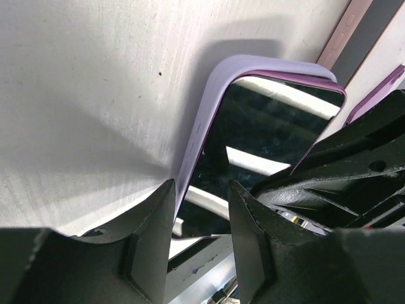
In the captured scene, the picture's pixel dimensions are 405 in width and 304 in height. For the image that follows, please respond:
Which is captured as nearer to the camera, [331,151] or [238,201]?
[238,201]

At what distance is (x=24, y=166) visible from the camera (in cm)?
8.3

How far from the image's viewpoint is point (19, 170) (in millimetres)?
83

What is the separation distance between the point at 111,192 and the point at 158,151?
31 mm

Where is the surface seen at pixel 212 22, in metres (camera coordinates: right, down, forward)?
(0.003, -0.052, 0.096)

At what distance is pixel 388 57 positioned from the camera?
0.331m

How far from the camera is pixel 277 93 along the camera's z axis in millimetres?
114

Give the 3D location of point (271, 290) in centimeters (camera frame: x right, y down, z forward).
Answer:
(1.7, 3.5, 6.4)

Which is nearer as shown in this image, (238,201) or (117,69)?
(117,69)

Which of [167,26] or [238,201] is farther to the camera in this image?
[238,201]

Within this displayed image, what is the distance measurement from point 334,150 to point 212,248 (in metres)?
0.234

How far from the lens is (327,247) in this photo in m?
0.037

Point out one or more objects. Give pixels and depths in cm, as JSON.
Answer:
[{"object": "lilac phone case", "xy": [200, 120], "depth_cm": 12.3}]

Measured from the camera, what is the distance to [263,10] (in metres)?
0.110

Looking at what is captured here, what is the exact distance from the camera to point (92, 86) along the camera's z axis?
0.081 meters

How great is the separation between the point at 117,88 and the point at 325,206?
0.554 ft

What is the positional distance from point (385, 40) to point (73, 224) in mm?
337

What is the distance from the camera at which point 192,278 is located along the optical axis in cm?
37.8
